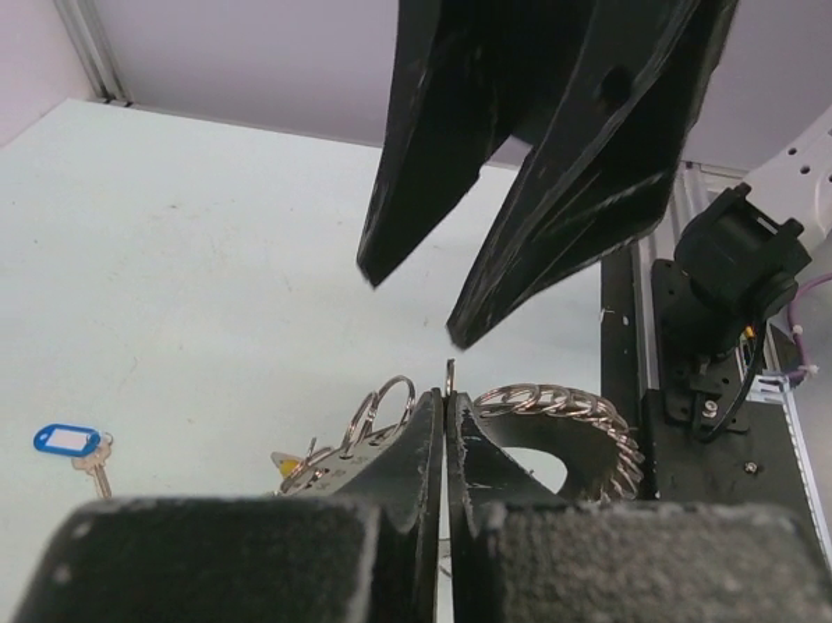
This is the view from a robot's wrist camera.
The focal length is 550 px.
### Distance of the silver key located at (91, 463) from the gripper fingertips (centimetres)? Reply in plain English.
From the fingertips, the distance to the silver key located at (91, 463) comes to 37.0 centimeters.

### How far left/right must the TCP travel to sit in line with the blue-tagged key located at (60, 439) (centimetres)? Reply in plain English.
The side-to-side move that centers the gripper on the blue-tagged key located at (60, 439) is 29.2 centimeters left.

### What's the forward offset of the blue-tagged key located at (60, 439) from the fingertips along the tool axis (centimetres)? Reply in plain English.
Projected onto the approach axis, the distance from the fingertips to the blue-tagged key located at (60, 439) comes to 12.0 centimeters.

